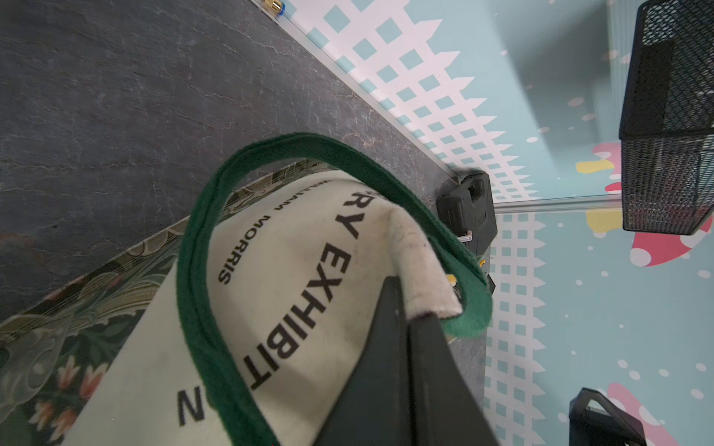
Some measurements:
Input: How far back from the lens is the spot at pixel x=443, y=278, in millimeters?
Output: ~88mm
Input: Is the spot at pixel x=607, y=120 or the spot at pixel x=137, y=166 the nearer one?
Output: The spot at pixel x=137, y=166
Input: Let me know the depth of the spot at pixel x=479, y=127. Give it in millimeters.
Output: ~481mm
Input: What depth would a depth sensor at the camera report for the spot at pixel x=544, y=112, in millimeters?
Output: ~428mm
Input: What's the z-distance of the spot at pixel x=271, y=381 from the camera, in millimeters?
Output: ~93mm
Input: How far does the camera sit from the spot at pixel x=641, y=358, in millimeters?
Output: ~586mm
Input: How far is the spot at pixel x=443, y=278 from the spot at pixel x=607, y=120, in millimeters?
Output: ~553mm
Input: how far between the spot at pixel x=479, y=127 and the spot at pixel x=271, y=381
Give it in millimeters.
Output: ~520mm
